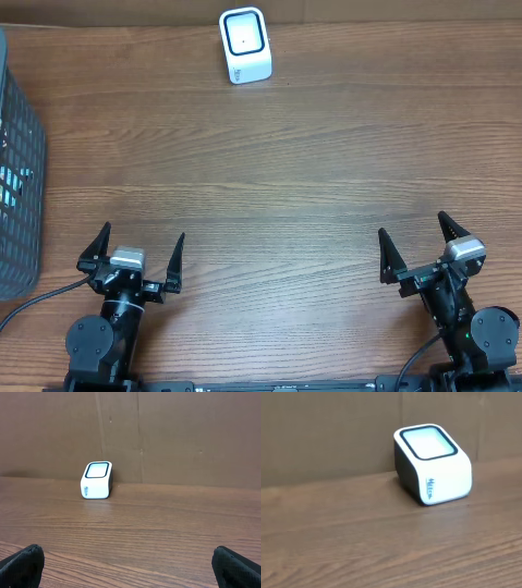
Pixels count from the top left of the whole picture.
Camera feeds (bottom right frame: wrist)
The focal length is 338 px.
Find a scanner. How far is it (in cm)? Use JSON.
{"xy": [432, 464], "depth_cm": 48.7}
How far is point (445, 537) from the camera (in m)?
0.432
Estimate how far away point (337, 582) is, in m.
0.372
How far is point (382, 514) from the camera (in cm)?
49.4
